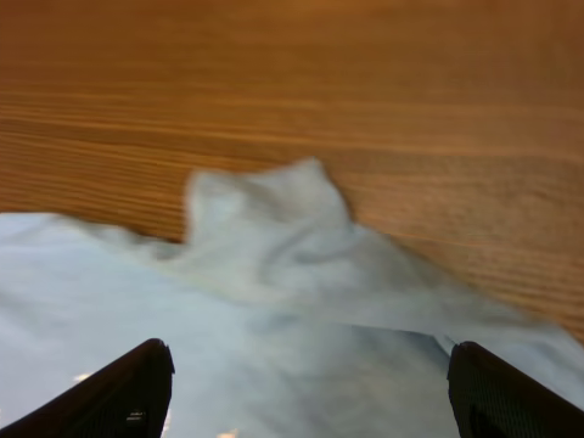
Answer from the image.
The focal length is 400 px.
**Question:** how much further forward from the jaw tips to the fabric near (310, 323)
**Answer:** Something like 0.086 meters.

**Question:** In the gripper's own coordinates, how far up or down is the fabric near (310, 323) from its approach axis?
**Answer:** It's 0.059 meters down.

